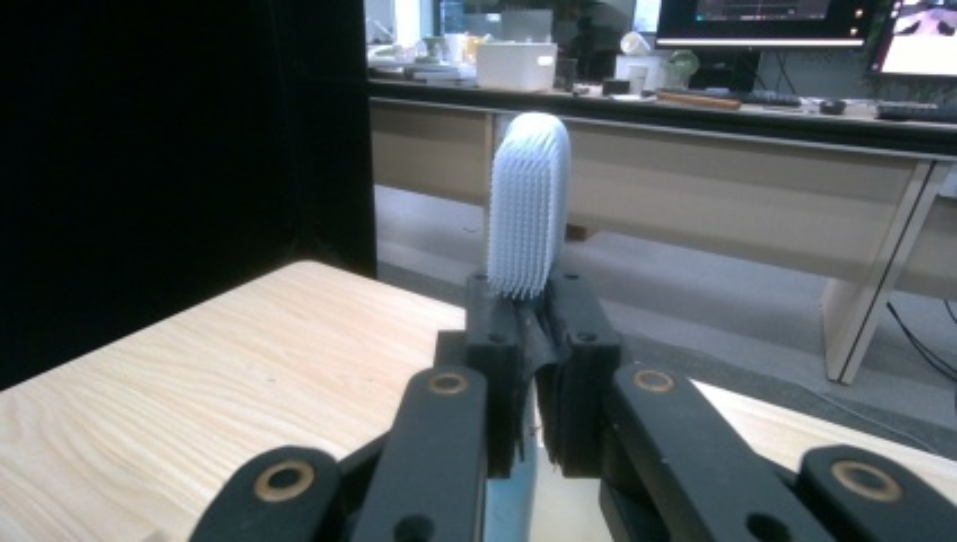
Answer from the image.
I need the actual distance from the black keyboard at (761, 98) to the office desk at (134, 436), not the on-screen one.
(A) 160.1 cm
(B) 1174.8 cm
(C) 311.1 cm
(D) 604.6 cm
A
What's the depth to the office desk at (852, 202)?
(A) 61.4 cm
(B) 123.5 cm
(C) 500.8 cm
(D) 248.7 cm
B
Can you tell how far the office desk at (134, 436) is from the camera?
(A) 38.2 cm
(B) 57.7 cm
A
